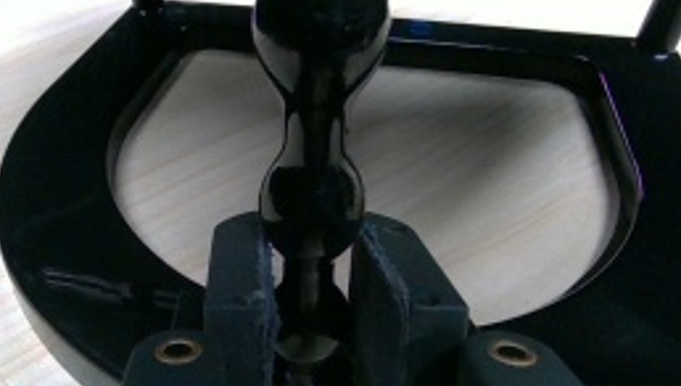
Please compare pixel (431, 310) and pixel (589, 152) and say which is nearer to the camera.
=> pixel (431, 310)
am i right that pixel (378, 276) is further from camera than pixel (626, 313)
Reply YES or NO.
=> NO
What's the additional depth of pixel (46, 350) compared with pixel (331, 371)? Report lengths in m. Round it.
=> 0.05
Could you estimate how far pixel (447, 70) is from the camera? Report lengths in m. Round it.
=> 0.29
